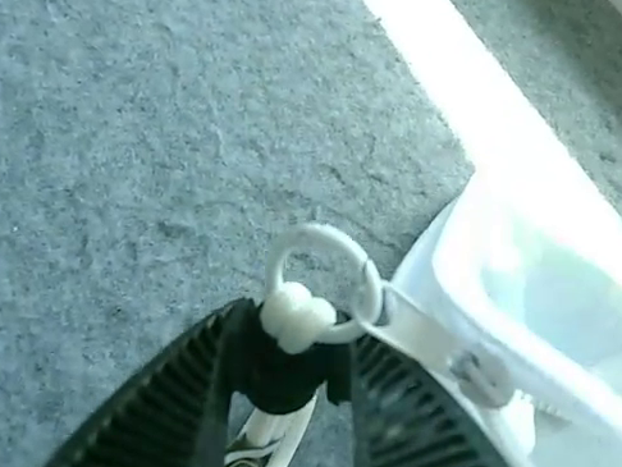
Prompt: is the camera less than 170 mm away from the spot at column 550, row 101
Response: Nope

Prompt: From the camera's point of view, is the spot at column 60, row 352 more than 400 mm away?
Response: Nope

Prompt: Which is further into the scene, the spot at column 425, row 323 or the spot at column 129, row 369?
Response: The spot at column 129, row 369

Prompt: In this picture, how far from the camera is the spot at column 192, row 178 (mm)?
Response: Around 240 mm

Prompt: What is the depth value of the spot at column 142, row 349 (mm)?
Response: Around 202 mm

